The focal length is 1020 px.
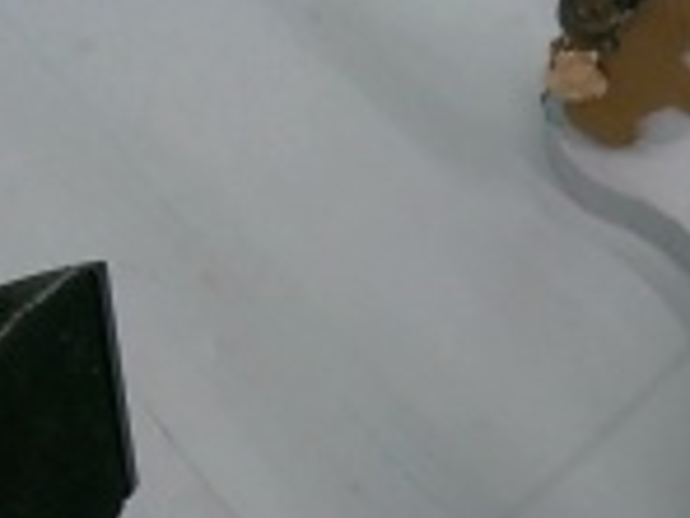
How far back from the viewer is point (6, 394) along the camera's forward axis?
7.8 cm

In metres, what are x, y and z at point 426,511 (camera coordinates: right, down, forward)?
(0.020, 0.059, 0.237)

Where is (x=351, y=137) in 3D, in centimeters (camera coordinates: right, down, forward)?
(0.3, -3.4, 29.0)

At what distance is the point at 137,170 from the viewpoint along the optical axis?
29.7cm

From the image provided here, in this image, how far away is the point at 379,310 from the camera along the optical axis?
26.4cm

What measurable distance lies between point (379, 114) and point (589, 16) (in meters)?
0.093

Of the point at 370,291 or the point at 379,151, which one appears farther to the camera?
the point at 379,151

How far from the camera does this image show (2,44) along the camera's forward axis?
32.8 centimetres

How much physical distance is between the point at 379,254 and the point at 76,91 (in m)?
0.109

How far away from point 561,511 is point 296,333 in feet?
0.266

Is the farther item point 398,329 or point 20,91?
point 20,91

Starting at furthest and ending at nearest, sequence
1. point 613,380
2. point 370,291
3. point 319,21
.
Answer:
point 319,21 > point 370,291 > point 613,380

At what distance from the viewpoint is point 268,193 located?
0.286 meters

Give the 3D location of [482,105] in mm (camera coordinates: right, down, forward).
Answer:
(40, -44, 289)

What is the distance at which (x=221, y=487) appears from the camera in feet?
0.815

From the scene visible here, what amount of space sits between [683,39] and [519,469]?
0.106m

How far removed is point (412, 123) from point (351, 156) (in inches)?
0.78

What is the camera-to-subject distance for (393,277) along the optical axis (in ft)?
0.877

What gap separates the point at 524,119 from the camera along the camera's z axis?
0.284 meters

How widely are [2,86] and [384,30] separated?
116 millimetres

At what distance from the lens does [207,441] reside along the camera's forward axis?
0.836 feet

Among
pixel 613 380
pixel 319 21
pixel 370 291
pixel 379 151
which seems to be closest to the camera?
pixel 613 380
